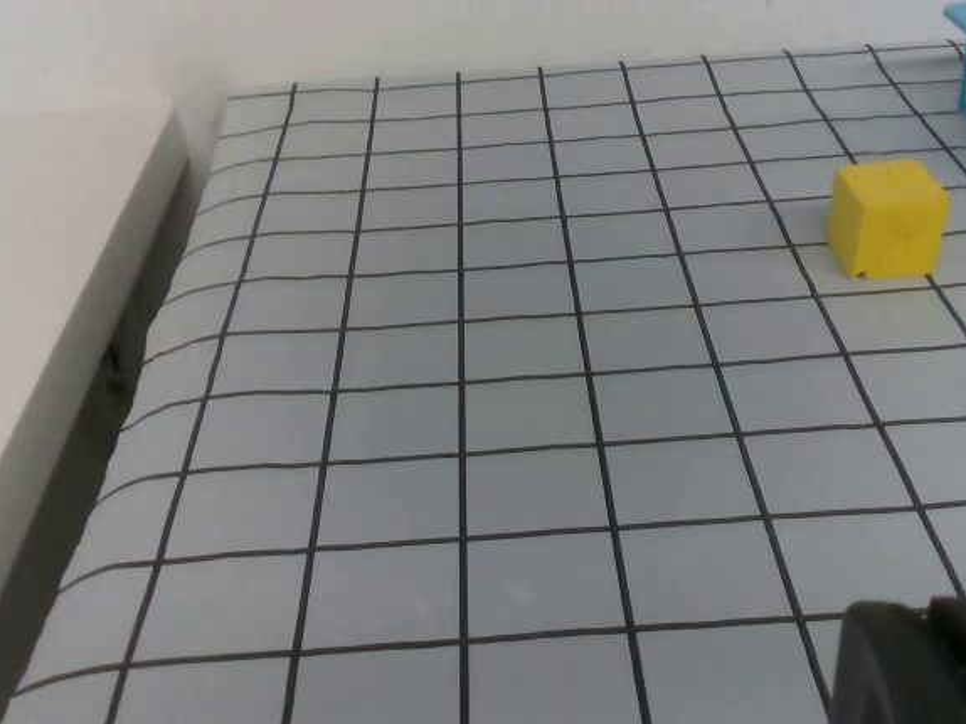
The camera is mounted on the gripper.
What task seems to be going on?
Possibly reaching for a block
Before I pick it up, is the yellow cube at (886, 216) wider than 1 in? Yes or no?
Yes
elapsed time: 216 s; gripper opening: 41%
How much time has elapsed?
The elapsed time is 216 s.
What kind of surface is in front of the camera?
It is a white surface with a grid of black lines.
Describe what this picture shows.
A yellow cube sits on a white surface marked with a black grid, with part of a light blue object at the top right, a pale ledge on the left and a dark gripper part at the bottom right.
